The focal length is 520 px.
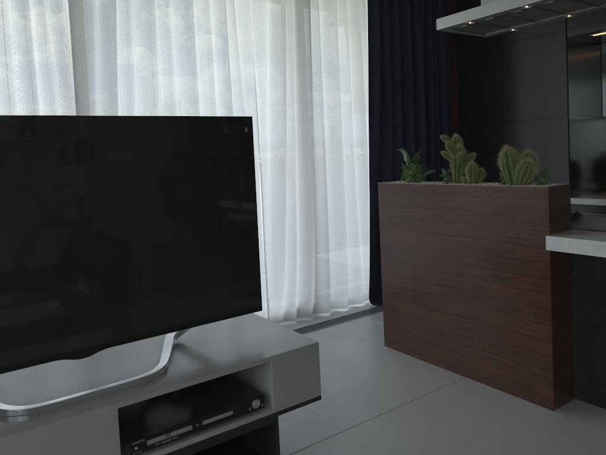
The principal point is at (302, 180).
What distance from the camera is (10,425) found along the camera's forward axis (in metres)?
1.31

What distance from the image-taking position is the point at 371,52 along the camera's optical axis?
12.8ft

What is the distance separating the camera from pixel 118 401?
1.41 metres

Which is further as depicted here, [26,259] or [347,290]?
[347,290]

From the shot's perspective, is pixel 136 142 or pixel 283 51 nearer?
pixel 136 142

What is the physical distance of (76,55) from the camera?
9.08 ft

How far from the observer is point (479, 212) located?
248cm

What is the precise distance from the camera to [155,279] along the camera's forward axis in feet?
5.48

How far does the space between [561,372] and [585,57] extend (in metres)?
2.44

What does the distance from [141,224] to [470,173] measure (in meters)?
1.62

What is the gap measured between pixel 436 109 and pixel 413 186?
1.70m

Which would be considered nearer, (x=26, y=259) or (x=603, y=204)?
(x=26, y=259)

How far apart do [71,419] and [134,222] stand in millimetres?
566

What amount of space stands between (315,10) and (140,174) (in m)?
2.41

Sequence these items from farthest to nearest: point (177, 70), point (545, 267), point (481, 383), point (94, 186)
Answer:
point (177, 70), point (481, 383), point (545, 267), point (94, 186)

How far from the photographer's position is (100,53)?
2.86 meters

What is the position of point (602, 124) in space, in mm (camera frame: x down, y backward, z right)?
(-424, -3913, 2244)

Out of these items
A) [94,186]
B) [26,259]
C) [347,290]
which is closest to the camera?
[26,259]

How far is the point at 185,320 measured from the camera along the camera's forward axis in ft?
5.68

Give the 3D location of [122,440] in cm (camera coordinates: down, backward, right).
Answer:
(74, -150, -52)

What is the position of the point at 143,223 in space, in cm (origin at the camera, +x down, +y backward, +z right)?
(13, -165, -50)

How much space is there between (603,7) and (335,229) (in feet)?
6.97

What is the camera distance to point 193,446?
153cm
